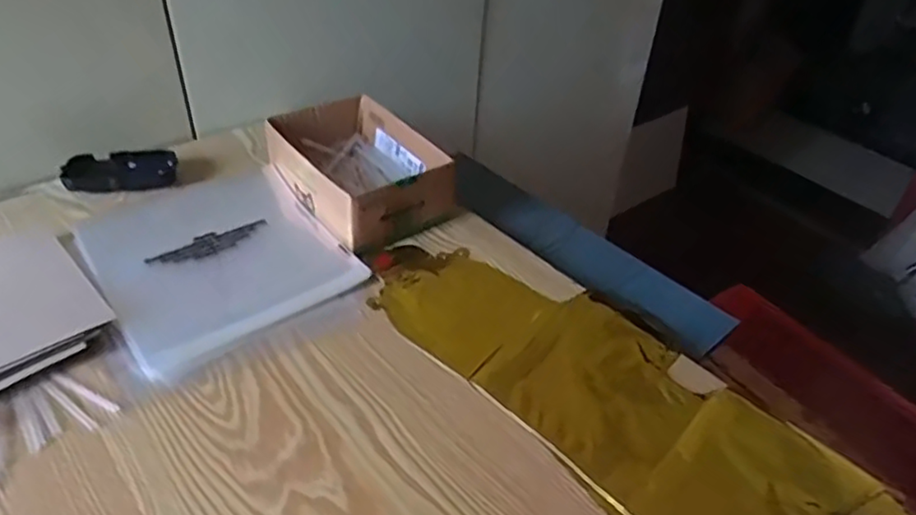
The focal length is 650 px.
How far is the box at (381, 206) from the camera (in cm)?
69.7
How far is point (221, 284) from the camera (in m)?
0.616
